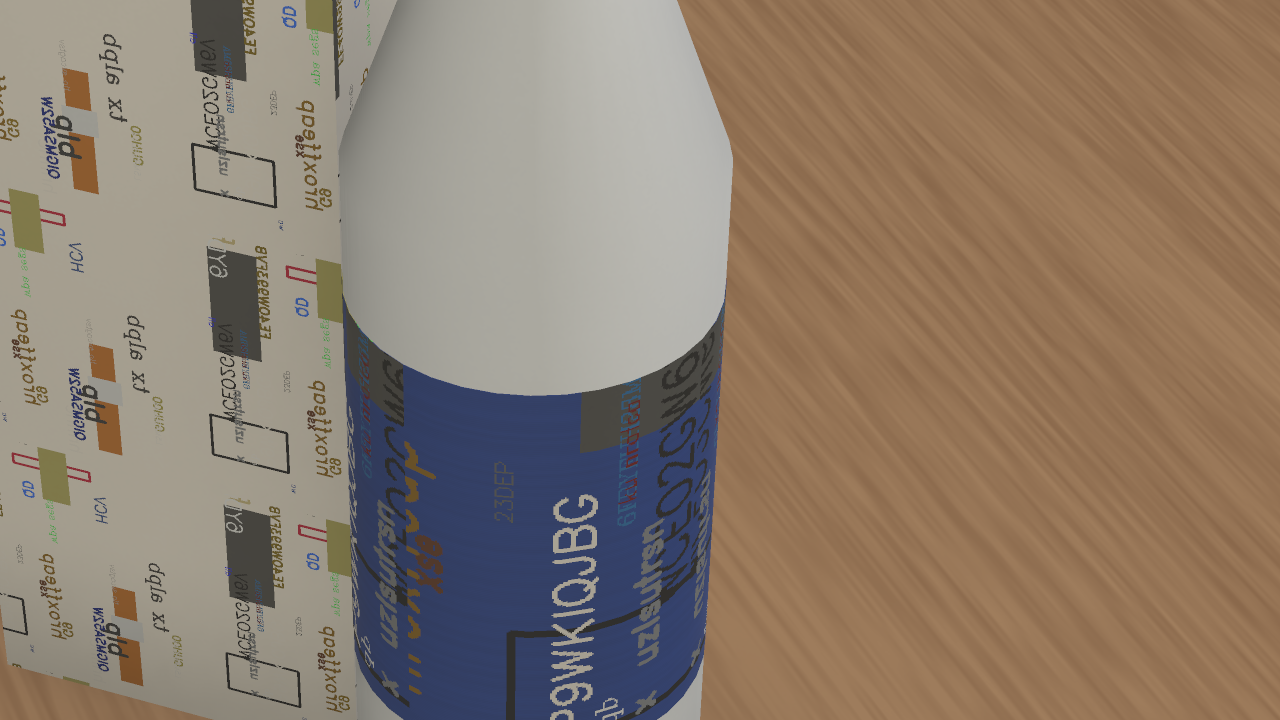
Camera distance of the surface at 489,325?
Answer:
0.456 metres
How much distance separates the camera from the surface at 1191,3?
Answer:
0.785 metres
In three-dimensional space, how far apart are the surface at 146,449 and the surface at 1191,3?
Answer:
0.352 metres
Need to know the nearer one: the surface at 598,180 or the surface at 207,677.
Answer:
The surface at 598,180
how far is the surface at 299,434 from the surface at 323,544 in real life
Answer:
0.023 metres
